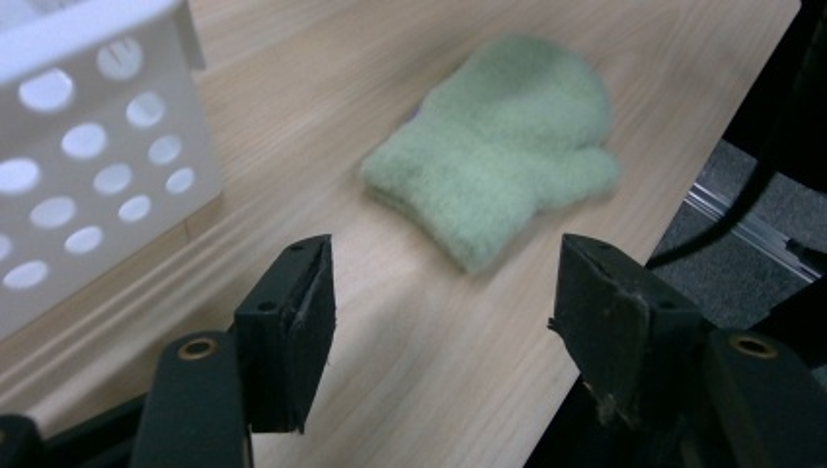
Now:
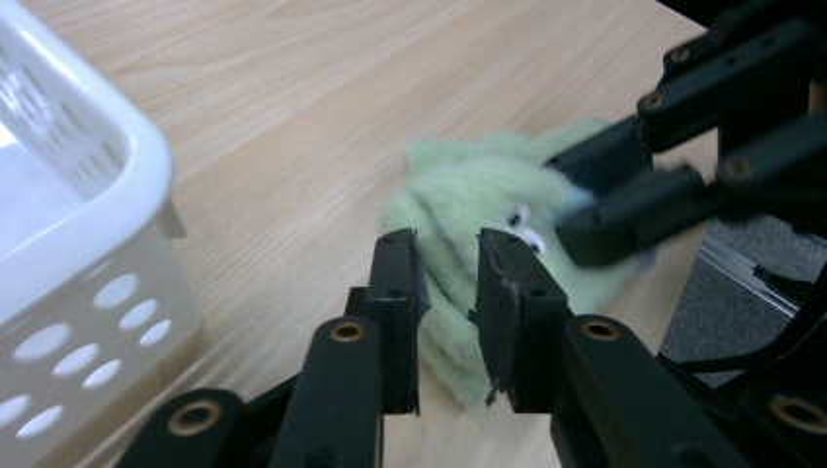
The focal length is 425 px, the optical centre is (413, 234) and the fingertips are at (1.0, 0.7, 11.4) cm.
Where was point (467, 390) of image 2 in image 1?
[471, 261]
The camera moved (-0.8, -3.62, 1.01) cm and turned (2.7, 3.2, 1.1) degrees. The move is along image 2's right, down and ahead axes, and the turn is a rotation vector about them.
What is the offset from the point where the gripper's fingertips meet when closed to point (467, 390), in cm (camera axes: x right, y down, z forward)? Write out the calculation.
Same point in image 1: (471, 261)
Lens distortion: small
Corrected for the turn = (471, 261) rotated by (-2.7, -3.2, -1.1) degrees = (448, 280)
Disparity in y = 280 - 390 = -110 px
Pixels from centre = 280 - 234 = 46 px
Depth = (focal length · move down - pixels from centre · move ahead) / disparity = (425 · (-3.62) - 46 · 1.01) / (-110) = (-1538.5 - 46.46) / (-110) = -1584.96 / (-110) = 14.4 cm
Right of the camera = (x - centre x) · depth / focal length = (467 - 413) · 14.4 / 425 = 1.8 cm
Down from the camera = (y - centre y) · depth / focal length = (390 - 234) · 14.4 / 425 = 5.3 cm
Offset = (right, down, depth) - fingertips = (1.8, 5.3, 14.4) - (1.0, 0.7, 11.4) = (0.8, 4.6, 3.0) cm
Between the fingers? no
